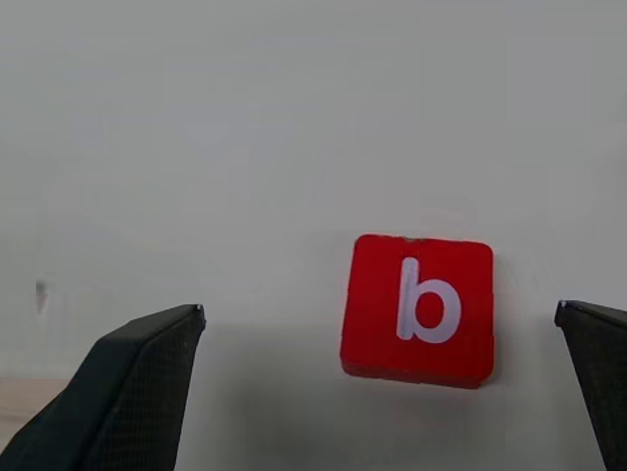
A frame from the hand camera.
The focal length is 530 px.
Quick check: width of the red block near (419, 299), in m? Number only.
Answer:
0.032
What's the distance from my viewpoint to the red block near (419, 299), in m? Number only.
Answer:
0.118
